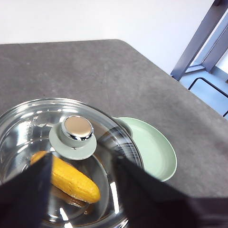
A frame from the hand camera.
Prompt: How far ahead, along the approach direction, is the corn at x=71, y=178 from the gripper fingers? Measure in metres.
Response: 0.150

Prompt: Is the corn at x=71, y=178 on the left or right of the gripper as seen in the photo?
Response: left

